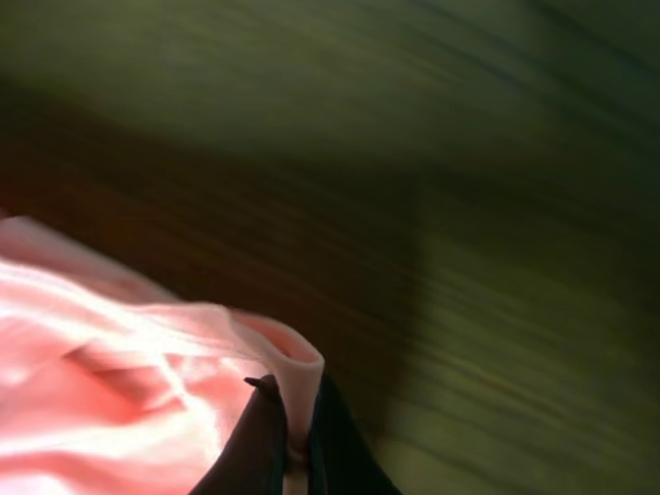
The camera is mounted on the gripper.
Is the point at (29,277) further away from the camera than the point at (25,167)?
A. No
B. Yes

A

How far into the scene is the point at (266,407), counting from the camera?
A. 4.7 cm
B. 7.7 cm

B

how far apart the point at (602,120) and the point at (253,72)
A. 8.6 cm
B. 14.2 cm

B

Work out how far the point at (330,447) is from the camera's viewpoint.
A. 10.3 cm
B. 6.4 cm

B

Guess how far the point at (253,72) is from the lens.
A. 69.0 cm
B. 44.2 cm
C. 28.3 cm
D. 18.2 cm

D

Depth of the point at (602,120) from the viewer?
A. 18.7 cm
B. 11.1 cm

A

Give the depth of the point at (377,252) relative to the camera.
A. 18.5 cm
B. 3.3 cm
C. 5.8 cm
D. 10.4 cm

A

